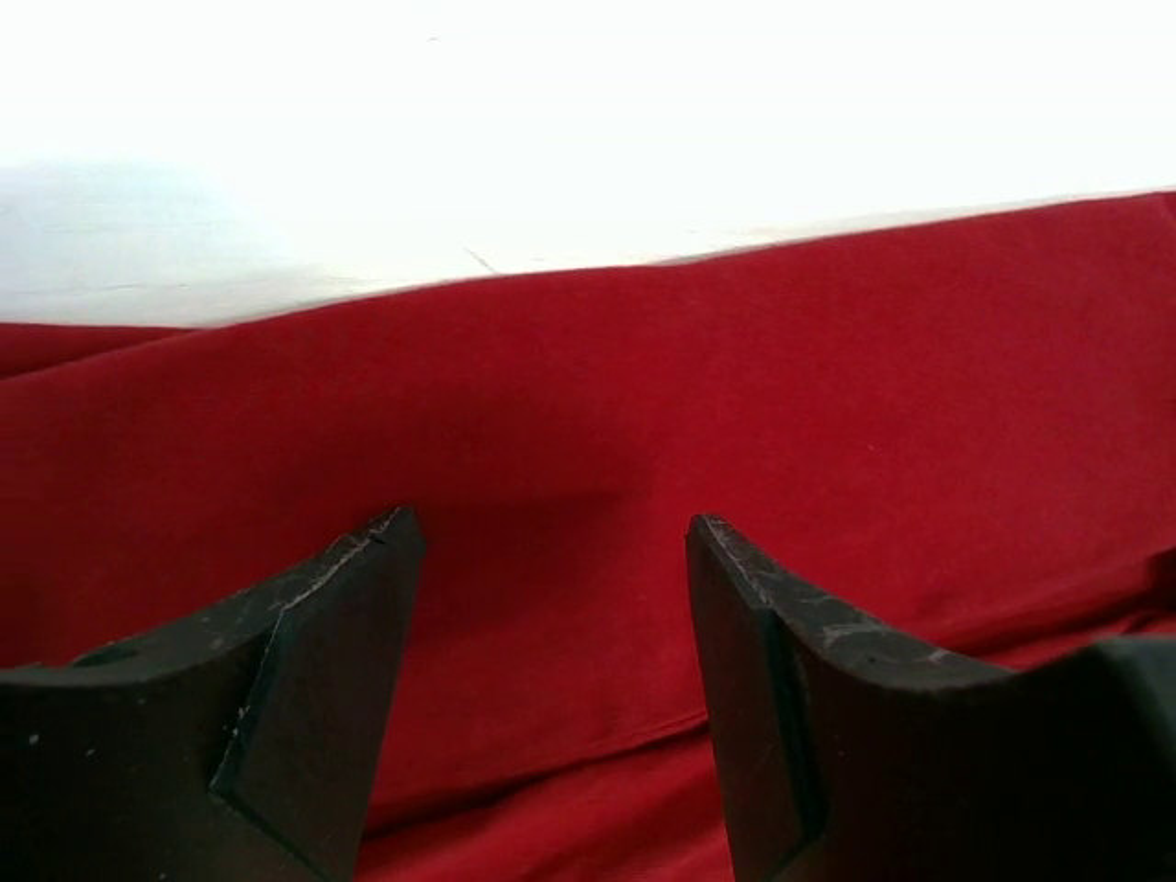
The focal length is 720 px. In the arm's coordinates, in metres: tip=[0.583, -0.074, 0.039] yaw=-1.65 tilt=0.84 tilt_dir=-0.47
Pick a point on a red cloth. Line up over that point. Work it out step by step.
Red cloth: pixel (928, 412)
Spot straight below the gripper: (539, 523)
Offset right in the picture ≈ 0.108 m
Offset up in the picture ≈ 0.021 m
Picture right, in the arm's axes = (cos(yaw), sin(yaw)) = (cos(-1.65), sin(-1.65)) = (-0.079, -0.997)
Picture up, in the arm's axes = (-sin(yaw), cos(yaw)) = (0.997, -0.079)
Move = offset right × picture right + offset up × picture up = 0.108 × (-0.079, -0.997) + 0.021 × (0.997, -0.079) = (0.012, -0.109) m
New position = tip + move = (0.583, -0.074) + (0.012, -0.109) = (0.595, -0.183) m
Distance to move = √(0.012² + (-0.109)²) = 0.110 m
Lined up before the move (within 0.02 m)? 0.110 ≥ 0.02, so no
